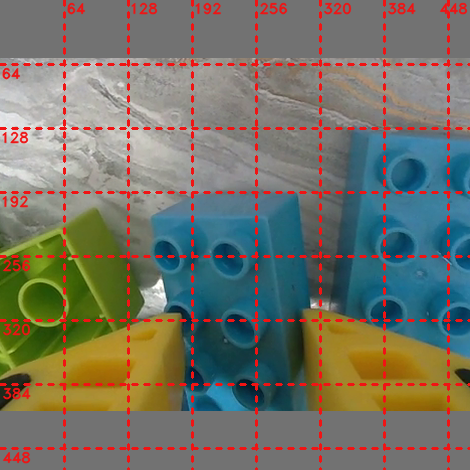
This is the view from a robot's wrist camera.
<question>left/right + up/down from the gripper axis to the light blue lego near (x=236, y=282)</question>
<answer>Left 0.1 centimeters, up 1.6 centimeters.</answer>
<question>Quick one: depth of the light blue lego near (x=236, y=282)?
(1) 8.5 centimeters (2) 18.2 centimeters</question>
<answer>(1)</answer>
